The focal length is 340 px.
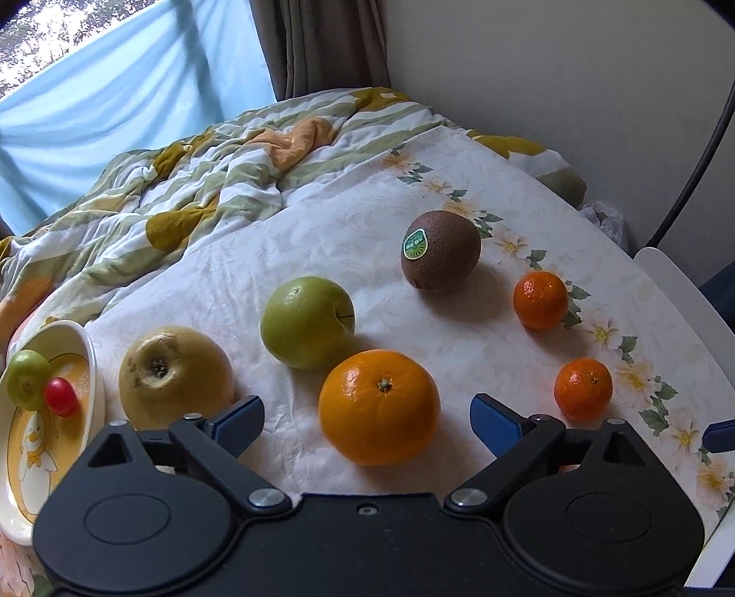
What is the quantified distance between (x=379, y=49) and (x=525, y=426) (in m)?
1.379

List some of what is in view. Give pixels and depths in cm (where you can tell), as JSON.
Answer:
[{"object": "kiwi", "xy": [441, 251], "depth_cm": 20.1}, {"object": "white floral-edged cloth", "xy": [321, 221], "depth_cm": 28.2}, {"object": "large orange", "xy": [378, 407], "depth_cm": 14.0}, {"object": "duck-printed bowl", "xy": [89, 363]}]

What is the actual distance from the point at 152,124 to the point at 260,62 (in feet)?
1.633

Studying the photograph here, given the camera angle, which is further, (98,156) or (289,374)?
(98,156)

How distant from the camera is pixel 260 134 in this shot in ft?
2.487

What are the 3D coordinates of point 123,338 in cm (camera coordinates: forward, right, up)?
(23.1, -20.2, -1.4)

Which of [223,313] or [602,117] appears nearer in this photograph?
[223,313]

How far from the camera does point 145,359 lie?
150 mm

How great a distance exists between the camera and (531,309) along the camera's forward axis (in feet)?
0.615

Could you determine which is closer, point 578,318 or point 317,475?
point 317,475

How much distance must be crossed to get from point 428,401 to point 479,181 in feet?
0.756

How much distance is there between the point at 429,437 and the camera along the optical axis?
0.151 m

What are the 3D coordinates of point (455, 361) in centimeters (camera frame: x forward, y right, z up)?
(19.6, 5.1, -2.3)

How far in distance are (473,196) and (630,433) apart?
0.837ft

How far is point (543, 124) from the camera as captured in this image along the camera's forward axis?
2.132 ft

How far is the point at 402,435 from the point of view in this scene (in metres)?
0.142

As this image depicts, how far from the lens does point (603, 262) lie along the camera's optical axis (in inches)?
8.46

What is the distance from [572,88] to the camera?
512 mm
